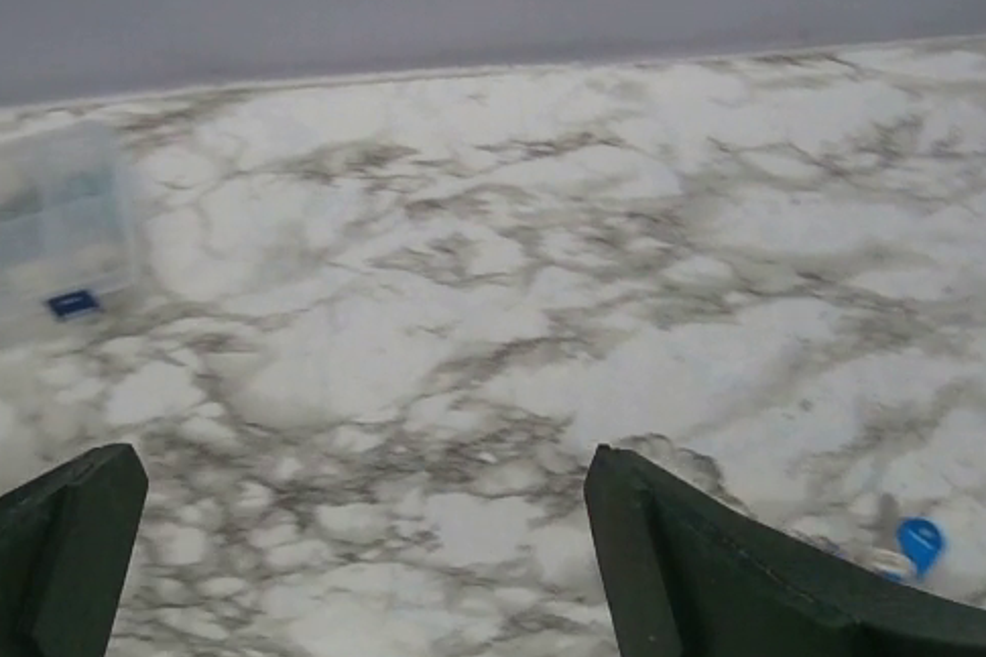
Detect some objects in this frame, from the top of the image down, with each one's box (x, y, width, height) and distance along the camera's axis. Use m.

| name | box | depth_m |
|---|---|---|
| small blue plastic object | [45, 289, 55, 30] | 0.466 |
| small blue plastic object | [897, 517, 48, 61] | 0.412 |

